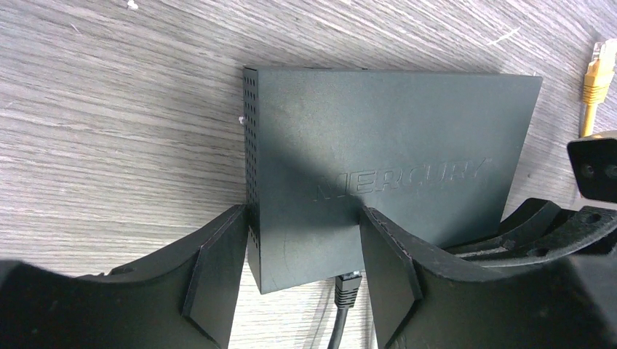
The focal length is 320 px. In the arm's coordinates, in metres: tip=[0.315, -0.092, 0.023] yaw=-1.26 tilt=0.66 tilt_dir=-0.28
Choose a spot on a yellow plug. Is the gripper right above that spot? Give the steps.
Yellow plug: pixel (600, 69)
Spot straight below the gripper: (301, 213)
Error right in the picture ≈ 0.235 m
Error up in the picture ≈ 0.065 m
Picture right, in the arm's axes = (cos(yaw), sin(yaw)) = (cos(-1.26), sin(-1.26)) = (0.306, -0.952)
Picture up, in the arm's axes = (-sin(yaw), cos(yaw)) = (0.952, 0.306)
Move = error right × picture right + error up × picture up = 0.235 × (0.306, -0.952) + 0.065 × (0.952, 0.306) = (0.134, -0.204) m
Target = tip + move = (0.315, -0.092) + (0.134, -0.204) = (0.449, -0.296) m
Distance to move = √(0.134² + (-0.204)²) = 0.244 m
Lined up (within 0.02 m)? 0.244 ≥ 0.02, so no
